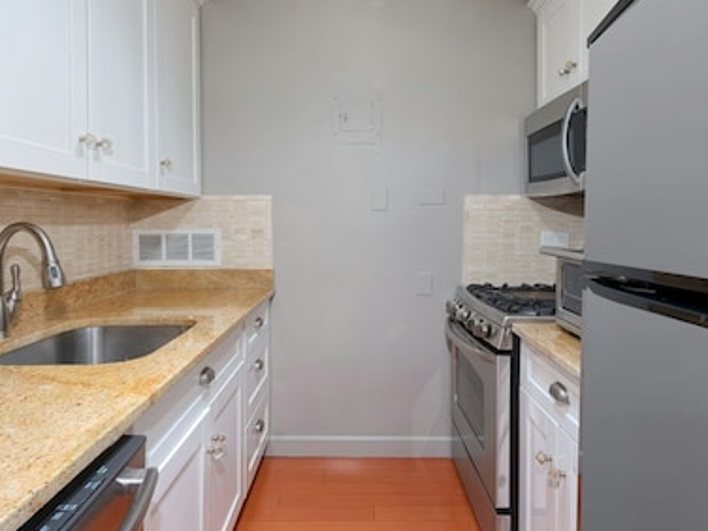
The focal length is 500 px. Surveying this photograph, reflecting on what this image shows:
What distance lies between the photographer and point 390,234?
266 cm

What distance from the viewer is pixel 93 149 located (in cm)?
144

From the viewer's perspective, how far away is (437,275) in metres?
2.66

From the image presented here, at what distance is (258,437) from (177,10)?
6.41 feet

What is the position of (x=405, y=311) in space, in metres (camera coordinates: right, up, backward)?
(0.27, -0.25, -2.67)

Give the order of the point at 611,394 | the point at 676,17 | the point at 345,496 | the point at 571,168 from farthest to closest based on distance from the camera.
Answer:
the point at 345,496
the point at 571,168
the point at 611,394
the point at 676,17

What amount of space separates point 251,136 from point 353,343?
1.21m

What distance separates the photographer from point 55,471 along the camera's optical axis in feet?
2.06

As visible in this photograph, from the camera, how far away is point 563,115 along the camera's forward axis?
206 centimetres

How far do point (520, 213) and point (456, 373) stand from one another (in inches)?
35.2

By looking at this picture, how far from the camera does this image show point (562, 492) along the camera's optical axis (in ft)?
4.59

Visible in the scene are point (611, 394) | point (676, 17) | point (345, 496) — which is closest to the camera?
point (676, 17)

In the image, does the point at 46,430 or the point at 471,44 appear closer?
the point at 46,430

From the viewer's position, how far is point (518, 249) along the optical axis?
8.73 ft

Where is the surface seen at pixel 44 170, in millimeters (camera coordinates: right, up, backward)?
(-750, 229, -1195)

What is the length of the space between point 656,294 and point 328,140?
2.16 m

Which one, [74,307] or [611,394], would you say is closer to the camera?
[611,394]

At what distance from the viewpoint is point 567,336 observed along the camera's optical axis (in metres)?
1.63

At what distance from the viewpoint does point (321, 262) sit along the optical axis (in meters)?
2.65

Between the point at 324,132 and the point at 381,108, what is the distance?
317 millimetres

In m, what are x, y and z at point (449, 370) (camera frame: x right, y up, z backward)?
(0.50, -0.55, -2.66)

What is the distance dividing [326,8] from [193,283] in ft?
5.16

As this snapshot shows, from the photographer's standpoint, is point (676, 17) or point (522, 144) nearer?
point (676, 17)
